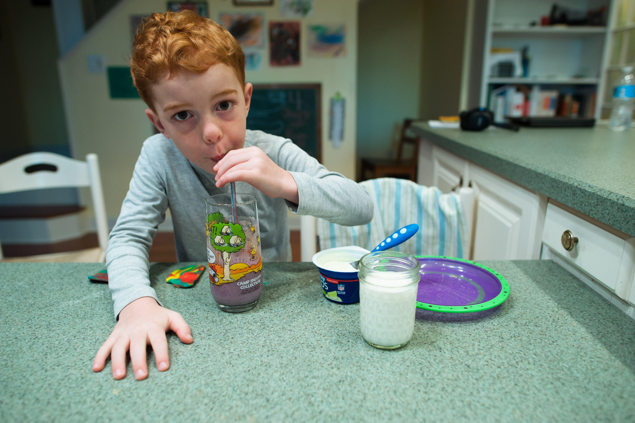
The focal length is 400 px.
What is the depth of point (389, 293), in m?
0.491
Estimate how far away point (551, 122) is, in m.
1.752
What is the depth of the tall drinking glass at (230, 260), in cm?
56.2
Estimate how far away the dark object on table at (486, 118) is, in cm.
172.3
